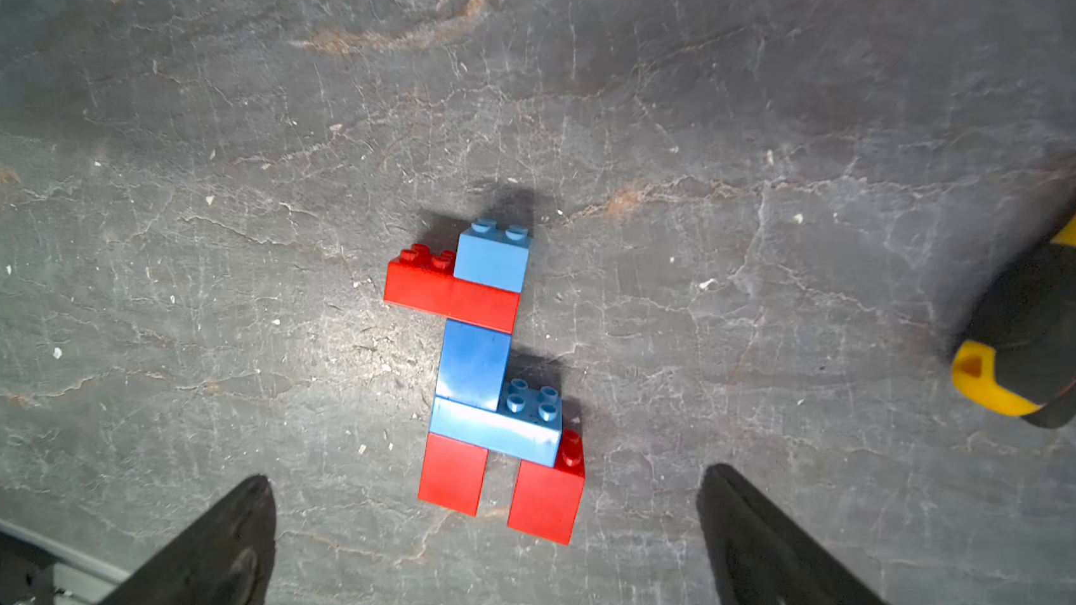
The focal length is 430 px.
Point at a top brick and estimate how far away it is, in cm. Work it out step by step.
Position in the image: (493, 252)
Edges: (459, 245), (527, 261)
Apparent span = sqrt((527 - 459)^2 + (261 - 245)^2) = 70 px
True span ≈ 3.2 cm
Distance from the camera = focal length * true span / apparent span = 430 * 3.2 / 70 = 19.7 cm
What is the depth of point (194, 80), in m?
0.237
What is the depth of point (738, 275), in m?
0.208
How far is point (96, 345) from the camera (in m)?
0.285
